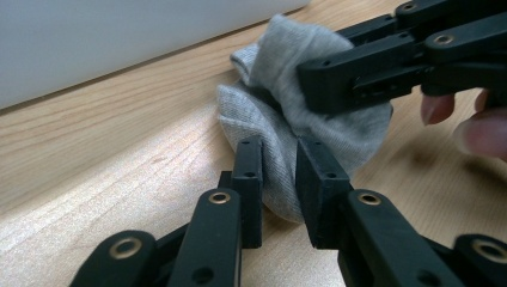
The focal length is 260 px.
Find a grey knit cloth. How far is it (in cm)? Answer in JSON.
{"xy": [294, 43], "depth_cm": 10.6}
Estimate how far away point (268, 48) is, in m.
0.111
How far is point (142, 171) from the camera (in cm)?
11.0
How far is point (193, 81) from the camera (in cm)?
14.7
